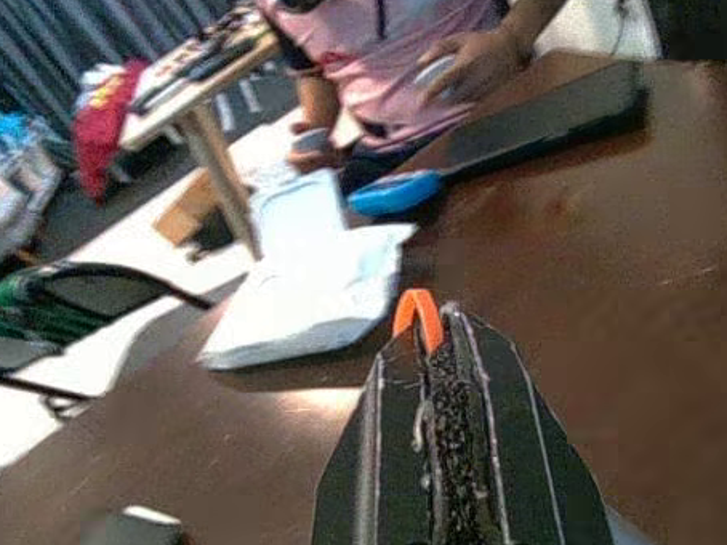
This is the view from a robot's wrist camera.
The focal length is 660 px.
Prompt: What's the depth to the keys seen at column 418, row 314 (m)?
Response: 0.104 m.

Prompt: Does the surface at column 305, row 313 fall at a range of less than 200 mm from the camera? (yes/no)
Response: No.

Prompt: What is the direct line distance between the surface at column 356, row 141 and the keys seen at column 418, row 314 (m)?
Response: 1.036 m.

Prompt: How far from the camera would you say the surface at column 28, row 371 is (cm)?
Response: 107.1 cm.

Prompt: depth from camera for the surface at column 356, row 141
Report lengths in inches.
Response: 43.8 in.

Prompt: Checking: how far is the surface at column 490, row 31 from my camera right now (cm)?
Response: 91.8 cm.

